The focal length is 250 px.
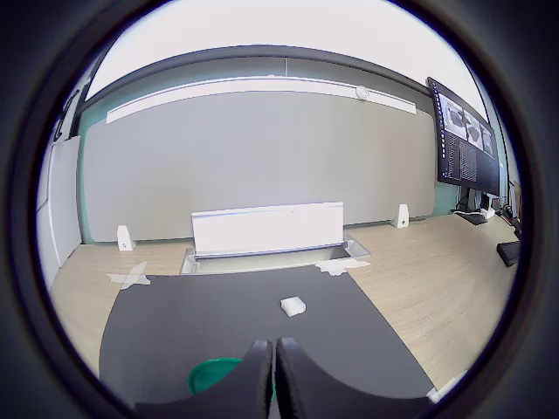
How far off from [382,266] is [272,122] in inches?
13.14

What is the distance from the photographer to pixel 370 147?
499 millimetres

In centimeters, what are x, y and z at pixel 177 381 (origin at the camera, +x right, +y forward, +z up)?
(-10.7, 15.7, -17.1)

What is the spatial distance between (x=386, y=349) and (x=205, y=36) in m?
0.646

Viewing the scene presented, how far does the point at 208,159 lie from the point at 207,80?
16.9cm

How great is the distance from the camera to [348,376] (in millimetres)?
180

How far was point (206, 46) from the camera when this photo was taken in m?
0.360

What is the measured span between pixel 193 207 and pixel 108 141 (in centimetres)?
28.0

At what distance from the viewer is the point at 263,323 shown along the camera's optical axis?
275 millimetres

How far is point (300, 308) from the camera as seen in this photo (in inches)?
11.50

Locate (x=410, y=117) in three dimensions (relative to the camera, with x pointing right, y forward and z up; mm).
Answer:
(330, 491, 256)

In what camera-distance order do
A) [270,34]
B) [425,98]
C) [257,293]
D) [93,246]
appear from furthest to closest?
[425,98], [93,246], [270,34], [257,293]

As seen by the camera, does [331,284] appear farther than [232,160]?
No

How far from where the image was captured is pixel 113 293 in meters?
0.283

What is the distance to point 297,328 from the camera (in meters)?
0.266

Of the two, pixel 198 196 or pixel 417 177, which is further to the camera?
pixel 417 177

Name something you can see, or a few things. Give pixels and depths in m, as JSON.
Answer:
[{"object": "terminal", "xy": [293, 305], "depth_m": 0.297}, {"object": "lid", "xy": [211, 377], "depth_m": 0.178}]

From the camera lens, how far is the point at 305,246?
51.4 centimetres
